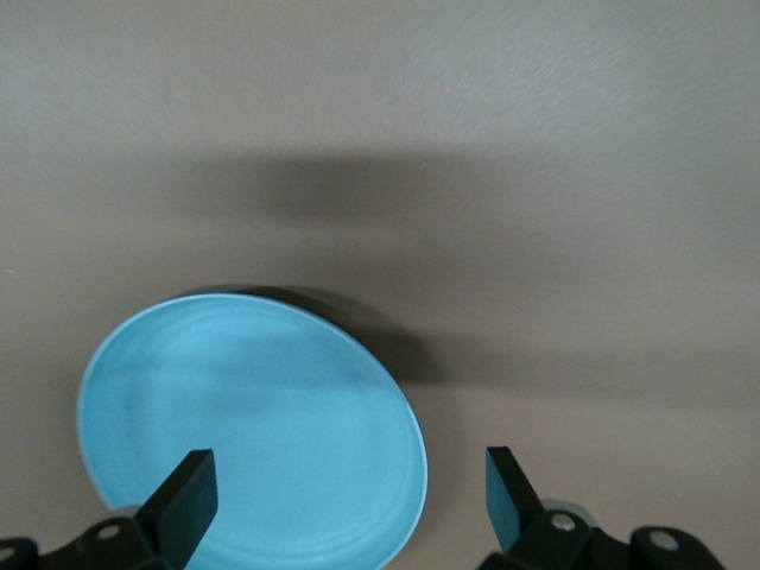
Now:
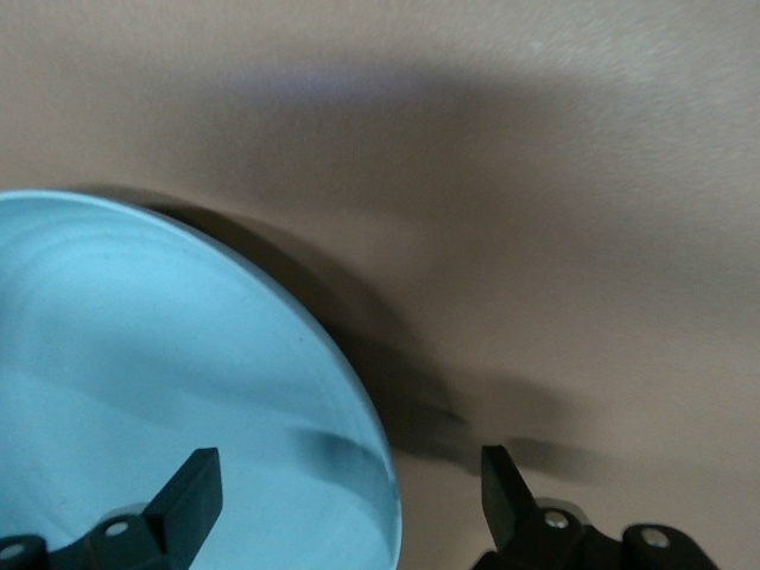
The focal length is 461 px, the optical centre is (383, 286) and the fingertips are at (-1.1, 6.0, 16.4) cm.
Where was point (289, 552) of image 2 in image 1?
[362, 502]
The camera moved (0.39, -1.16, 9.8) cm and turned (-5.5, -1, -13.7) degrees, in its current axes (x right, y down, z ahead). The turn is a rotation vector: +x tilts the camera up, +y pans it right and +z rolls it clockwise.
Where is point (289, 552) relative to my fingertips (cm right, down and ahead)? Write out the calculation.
Same point in image 1: (362, 502)
Lens distortion: small
Without the rotation = (362, 502) rotated by (5.5, 1, 13.7) degrees = (327, 441)
Shift in y = 441 - 552 = -111 px
Pixels from centre = 441 - 286 = 155 px
Depth = (focal length * move down - pixels from centre * move ahead) / shift = (461 * (-1.16) - 155 * 9.8) / (-111) = (-534.76 - 1519) / (-111) = -2053.76 / (-111) = 18.5 cm
Right of the camera ~ -3.8 cm
Down from the camera ~ 10.8 cm
From the fingertips = (right, down, depth) - fingertips = (-3.8, 10.8, 18.5) - (-1.1, 6.0, 16.4) = (-2.7, 4.8, 2.1) cm
Would the fingertips close on that exact spot? no
